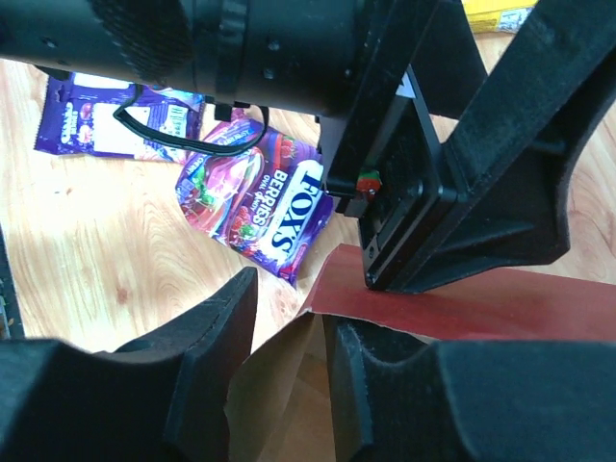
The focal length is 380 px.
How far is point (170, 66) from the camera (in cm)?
10.3
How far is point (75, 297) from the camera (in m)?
0.39
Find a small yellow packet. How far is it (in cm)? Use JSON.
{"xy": [501, 18], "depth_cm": 34.1}
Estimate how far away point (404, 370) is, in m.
0.04
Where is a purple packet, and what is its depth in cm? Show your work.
Position in the image: (257, 201)
Endpoints: (193, 155), (324, 228)
Span in the image = sqrt((324 - 193)**2 + (228 - 155)**2) = 150 px
True span ~ 14.6 cm
Depth = focal length * true span / span in the image = 380 * 14.6 / 150 = 37.0 cm
